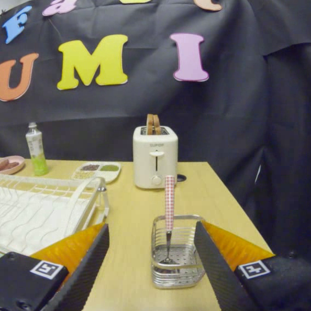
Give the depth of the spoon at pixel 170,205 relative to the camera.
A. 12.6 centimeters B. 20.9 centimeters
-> B
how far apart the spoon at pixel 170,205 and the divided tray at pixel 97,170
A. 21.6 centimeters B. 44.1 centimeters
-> B
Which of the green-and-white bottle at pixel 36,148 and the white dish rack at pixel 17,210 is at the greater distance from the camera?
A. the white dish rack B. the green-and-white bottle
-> B
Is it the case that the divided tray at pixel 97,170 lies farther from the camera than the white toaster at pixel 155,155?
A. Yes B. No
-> A
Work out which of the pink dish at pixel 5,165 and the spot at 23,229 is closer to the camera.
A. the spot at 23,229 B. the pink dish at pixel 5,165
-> A
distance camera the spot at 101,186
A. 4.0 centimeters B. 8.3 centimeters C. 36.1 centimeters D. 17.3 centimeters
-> C
